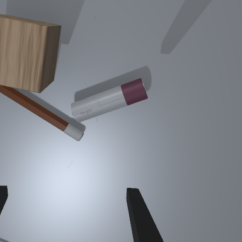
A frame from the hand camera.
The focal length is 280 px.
**Question:** left or right for the pencil near (7, 91)
**Answer:** Left

**Question:** what depth is the battery near (109, 100) at
**Answer:** 7.2 in

**Question:** State whether the block near (17, 51) appears left or right of the gripper.
**Answer:** Left

**Question:** need to line up on the battery near (109, 100), how much each way
**Answer:** 0.9 in to the right; 1.0 in up

**Question:** As viewed from the wrist camera, by how much is the block near (17, 51) above or below the gripper's line?
**Answer:** 2.3 in up

**Question:** Up or down in my own frame, to aim at the pencil near (7, 91)?
**Answer:** Up

